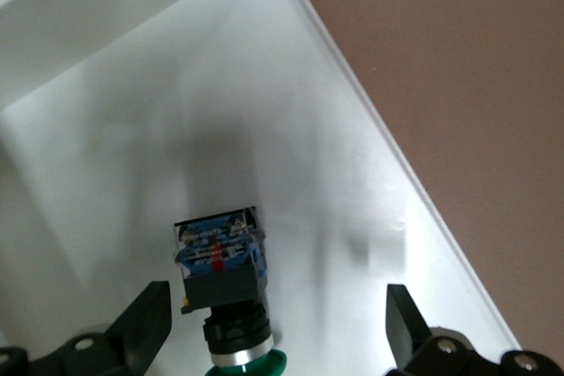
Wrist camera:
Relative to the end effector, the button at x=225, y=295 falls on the left.
